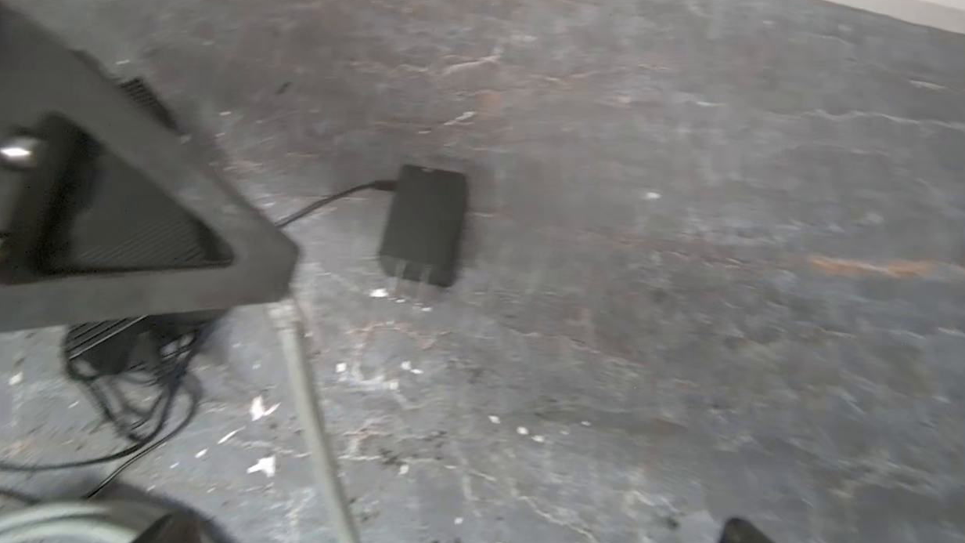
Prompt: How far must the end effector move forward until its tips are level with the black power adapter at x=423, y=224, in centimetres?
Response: 16.9 centimetres

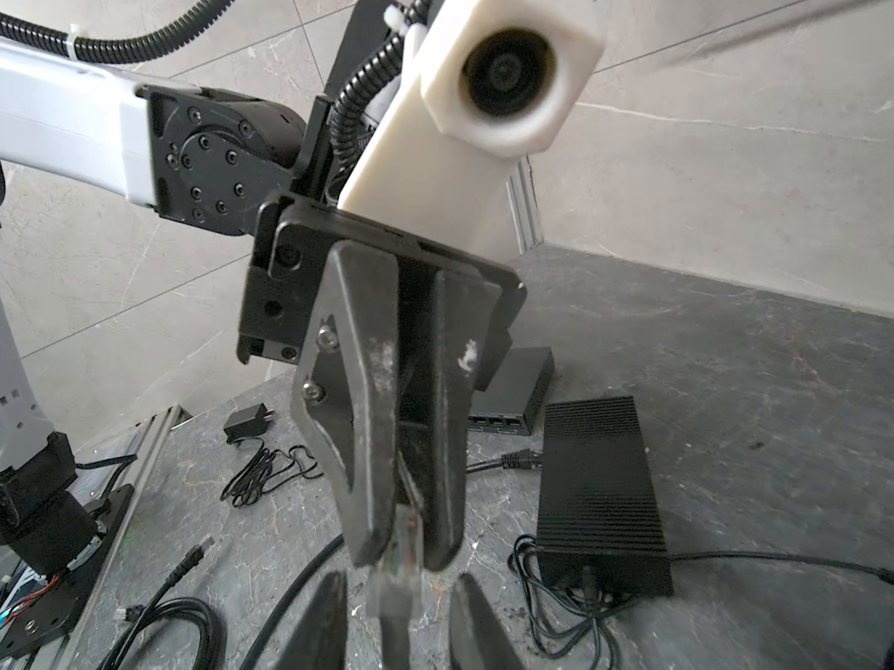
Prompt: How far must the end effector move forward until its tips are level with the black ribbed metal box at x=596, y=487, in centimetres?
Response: 13.9 centimetres

